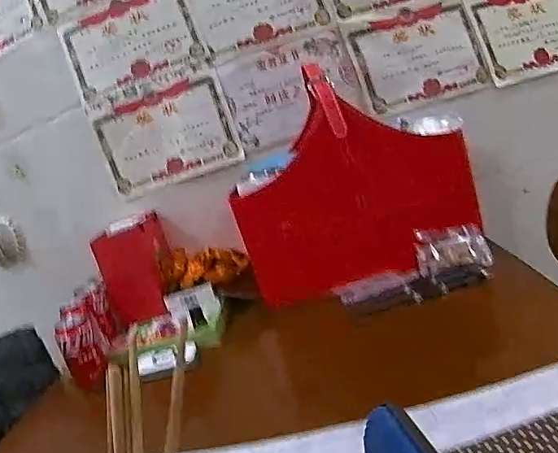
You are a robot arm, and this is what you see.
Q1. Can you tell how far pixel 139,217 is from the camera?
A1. 39.3 inches.

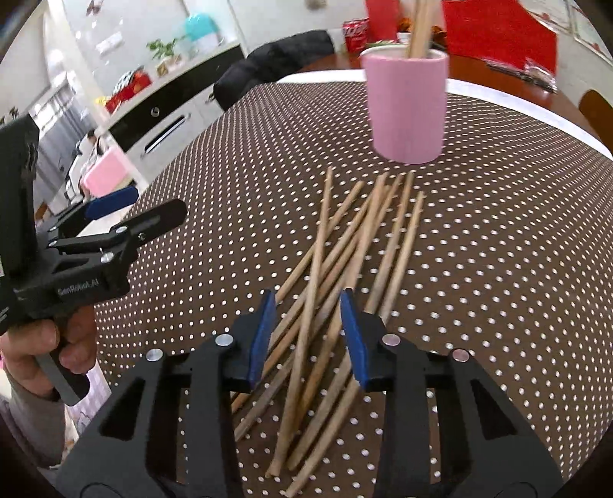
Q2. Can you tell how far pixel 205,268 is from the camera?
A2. 8.4 inches.

